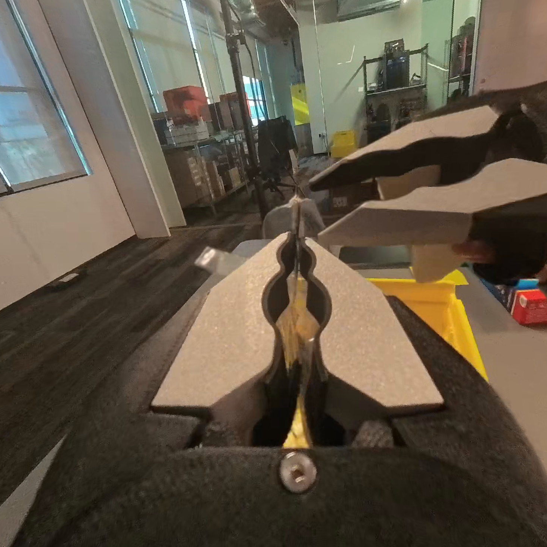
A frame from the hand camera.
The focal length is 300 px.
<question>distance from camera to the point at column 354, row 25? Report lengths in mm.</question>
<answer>about 4335 millimetres</answer>
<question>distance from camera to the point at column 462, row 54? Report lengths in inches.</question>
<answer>about 128 inches</answer>
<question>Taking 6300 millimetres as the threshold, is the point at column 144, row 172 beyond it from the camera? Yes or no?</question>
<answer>no</answer>
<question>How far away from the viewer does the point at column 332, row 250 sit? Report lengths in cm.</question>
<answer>about 66 centimetres</answer>
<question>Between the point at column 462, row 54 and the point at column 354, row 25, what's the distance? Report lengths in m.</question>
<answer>about 1.87 metres</answer>
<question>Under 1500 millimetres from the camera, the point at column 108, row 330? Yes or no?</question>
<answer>no</answer>
